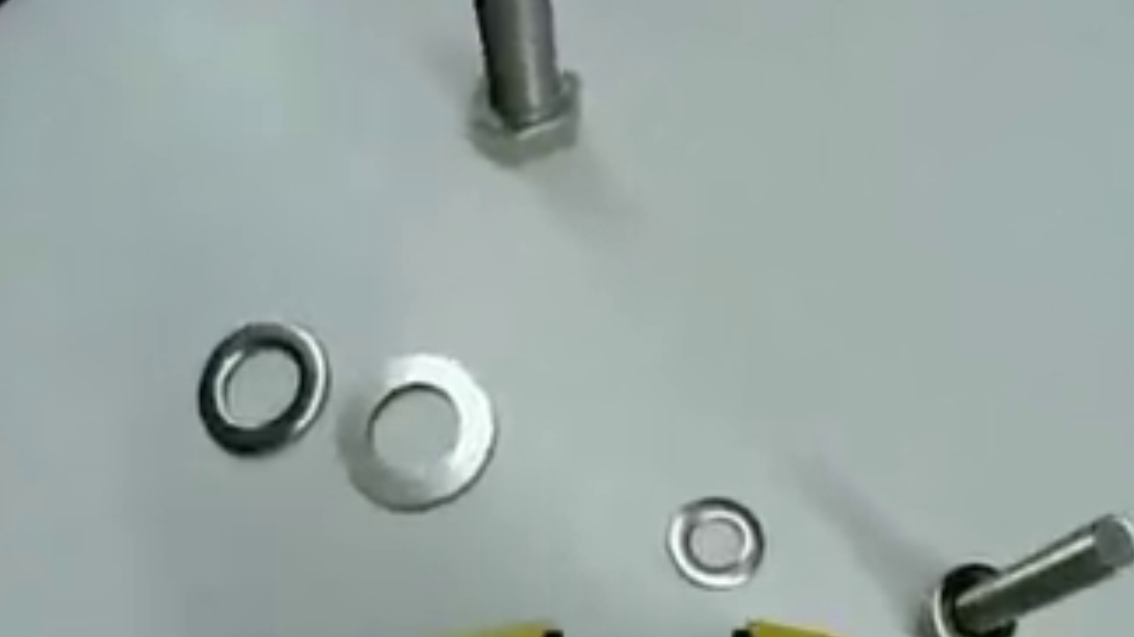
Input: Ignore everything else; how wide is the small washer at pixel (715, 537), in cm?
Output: The small washer at pixel (715, 537) is roughly 2.0 cm across.
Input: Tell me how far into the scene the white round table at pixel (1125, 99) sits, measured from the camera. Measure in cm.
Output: Measured from the camera, the white round table at pixel (1125, 99) is 22.4 cm away.
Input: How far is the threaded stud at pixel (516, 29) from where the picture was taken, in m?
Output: Seen from the camera, the threaded stud at pixel (516, 29) lies at a depth of 0.173 m.
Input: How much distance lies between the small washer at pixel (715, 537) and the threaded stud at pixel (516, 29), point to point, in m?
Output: The segment joining the small washer at pixel (715, 537) and the threaded stud at pixel (516, 29) has a length of 0.127 m.
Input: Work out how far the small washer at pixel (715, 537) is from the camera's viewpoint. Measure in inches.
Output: The small washer at pixel (715, 537) has a depth from the camera of 5.8 in.
